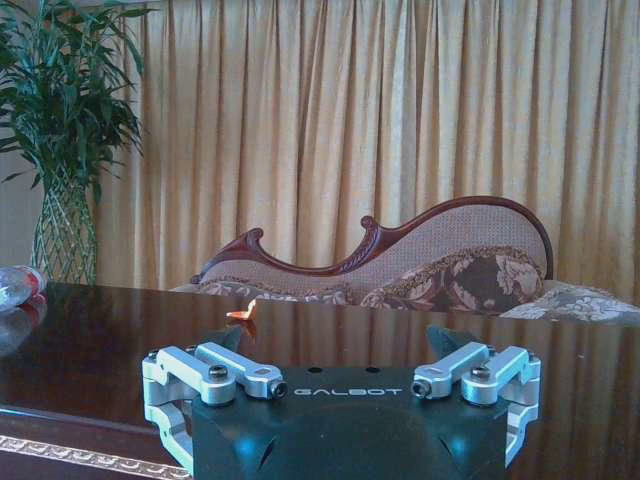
Operator: Any idea how far the spot at (581, 16) is from the spot at (364, 195) in feet? Number only.
Robot: 5.0
Operator: Camera distance of the spot at (364, 195) in feet? Number only.
Robot: 7.7
Operator: Looking at this photo, would you say the spot at (121, 438) is nearer to the camera than the spot at (430, 178)?
Robot: Yep
Operator: Looking at this photo, what's the depth of the spot at (300, 67) in feet? Number only.
Robot: 7.9
Operator: Looking from the camera, how much further away is the spot at (581, 16) than the spot at (535, 279) in feet? Number only.
Robot: 2.1
Operator: Give the depth of the spot at (295, 92) relative to the camera. Measure in feet. Number only.
Robot: 7.9
